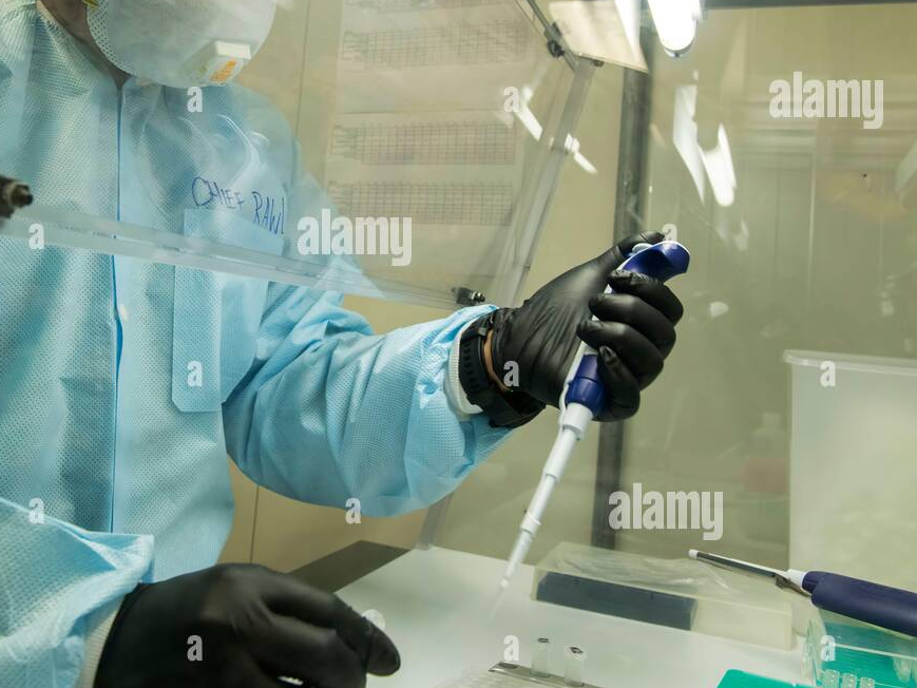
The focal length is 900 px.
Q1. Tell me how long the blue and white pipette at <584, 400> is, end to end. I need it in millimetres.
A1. 283 millimetres

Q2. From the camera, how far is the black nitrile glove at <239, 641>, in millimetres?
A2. 481 millimetres

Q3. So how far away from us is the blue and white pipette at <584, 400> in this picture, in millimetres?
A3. 665 millimetres

